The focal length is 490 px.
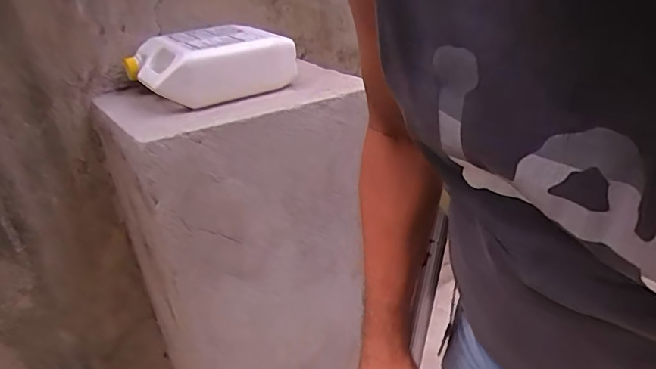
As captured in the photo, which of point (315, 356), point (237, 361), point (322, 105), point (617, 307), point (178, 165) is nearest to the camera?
point (617, 307)

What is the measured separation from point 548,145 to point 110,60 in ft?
2.774

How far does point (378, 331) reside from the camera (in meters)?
0.489

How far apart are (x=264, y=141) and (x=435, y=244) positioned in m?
0.364

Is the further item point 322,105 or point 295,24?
point 295,24

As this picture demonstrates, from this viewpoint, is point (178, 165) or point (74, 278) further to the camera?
point (74, 278)

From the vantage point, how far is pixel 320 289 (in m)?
1.005

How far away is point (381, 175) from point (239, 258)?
18.08 inches

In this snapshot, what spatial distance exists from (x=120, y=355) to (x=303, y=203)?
0.566m

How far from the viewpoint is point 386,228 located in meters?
0.486

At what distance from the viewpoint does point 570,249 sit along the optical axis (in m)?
0.268

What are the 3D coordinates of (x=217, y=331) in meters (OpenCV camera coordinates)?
(-0.195, 0.261, 0.862)

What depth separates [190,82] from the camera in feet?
2.580

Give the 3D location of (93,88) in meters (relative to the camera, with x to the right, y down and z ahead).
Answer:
(-0.419, -0.171, 0.872)

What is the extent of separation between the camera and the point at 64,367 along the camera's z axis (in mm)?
1043

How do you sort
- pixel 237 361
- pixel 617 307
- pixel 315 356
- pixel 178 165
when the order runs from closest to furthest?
pixel 617 307
pixel 178 165
pixel 237 361
pixel 315 356

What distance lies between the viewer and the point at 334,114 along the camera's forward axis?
0.858m

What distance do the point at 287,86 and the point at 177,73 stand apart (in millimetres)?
204

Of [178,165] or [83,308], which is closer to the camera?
[178,165]

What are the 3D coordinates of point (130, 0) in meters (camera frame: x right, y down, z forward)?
(-0.361, -0.337, 0.892)

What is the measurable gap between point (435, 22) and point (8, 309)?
1000mm

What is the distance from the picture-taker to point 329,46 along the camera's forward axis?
1.174 m

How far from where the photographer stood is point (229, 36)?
2.947 feet
